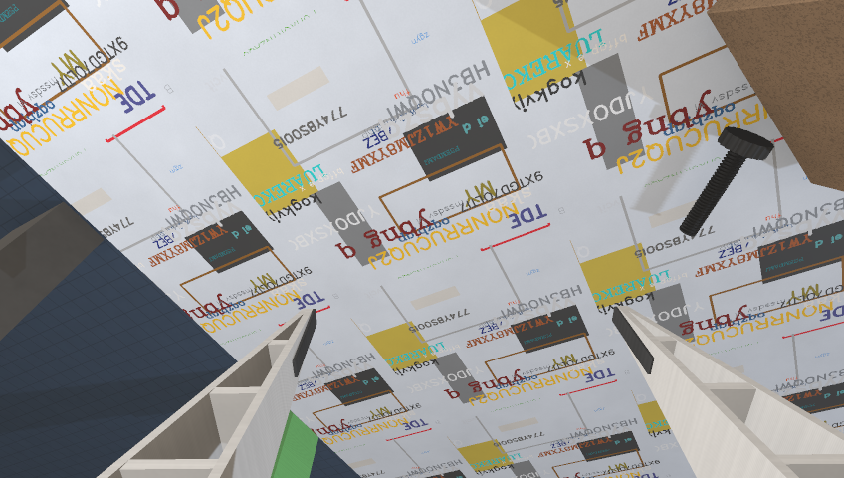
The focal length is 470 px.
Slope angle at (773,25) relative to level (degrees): 70
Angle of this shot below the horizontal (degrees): 55
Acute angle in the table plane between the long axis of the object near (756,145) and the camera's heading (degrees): 8
